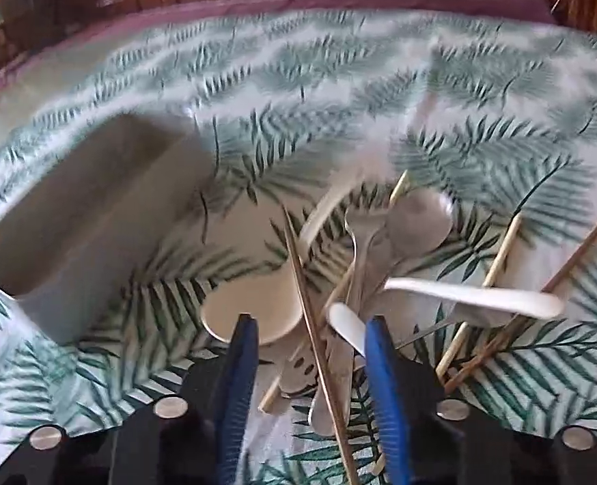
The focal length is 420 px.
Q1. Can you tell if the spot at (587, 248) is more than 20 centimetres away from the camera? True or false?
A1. True.

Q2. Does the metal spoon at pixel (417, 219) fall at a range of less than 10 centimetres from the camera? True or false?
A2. False.

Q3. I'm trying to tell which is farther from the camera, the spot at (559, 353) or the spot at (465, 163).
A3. Between the spot at (465, 163) and the spot at (559, 353), the one that lies farther from the camera is the spot at (465, 163).

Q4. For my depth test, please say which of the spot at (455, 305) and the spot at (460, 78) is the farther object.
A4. Comparing how far the spot at (455, 305) and the spot at (460, 78) are from the camera, the farther is the spot at (460, 78).

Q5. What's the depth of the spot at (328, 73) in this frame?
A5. The spot at (328, 73) sits 46.4 centimetres from the camera.

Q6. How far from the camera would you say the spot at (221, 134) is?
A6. In camera coordinates, the spot at (221, 134) has a depth of 40.6 centimetres.

